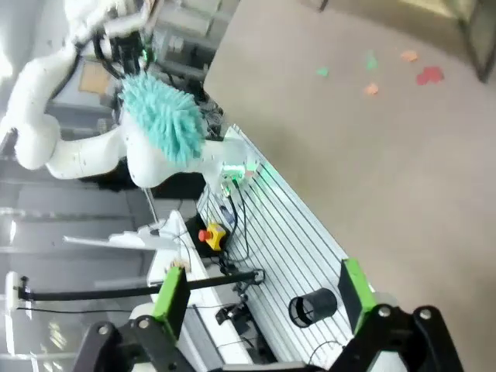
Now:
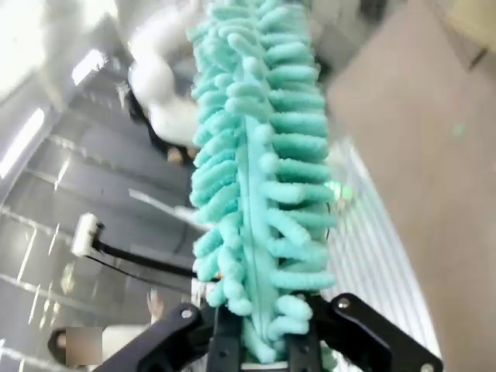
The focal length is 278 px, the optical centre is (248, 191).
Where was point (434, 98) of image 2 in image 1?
[292, 49]
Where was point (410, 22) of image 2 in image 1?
out of view
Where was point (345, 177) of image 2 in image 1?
[244, 152]
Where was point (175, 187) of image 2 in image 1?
[118, 213]
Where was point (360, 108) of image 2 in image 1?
[232, 83]
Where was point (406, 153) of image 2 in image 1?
[279, 111]
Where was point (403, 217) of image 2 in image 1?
[293, 172]
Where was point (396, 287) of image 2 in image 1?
[321, 238]
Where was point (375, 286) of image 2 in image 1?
[302, 244]
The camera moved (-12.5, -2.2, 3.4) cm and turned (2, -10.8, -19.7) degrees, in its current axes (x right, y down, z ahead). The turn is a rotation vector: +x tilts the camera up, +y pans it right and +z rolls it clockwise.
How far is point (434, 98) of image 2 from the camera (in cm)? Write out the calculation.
Match in image 1: (292, 49)
Lens distortion: too large to triangulate
Estimated depth: about 52.8 cm
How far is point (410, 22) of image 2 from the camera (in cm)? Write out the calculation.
Match in image 1: out of view, so can't triangulate
Estimated depth: about 62.7 cm
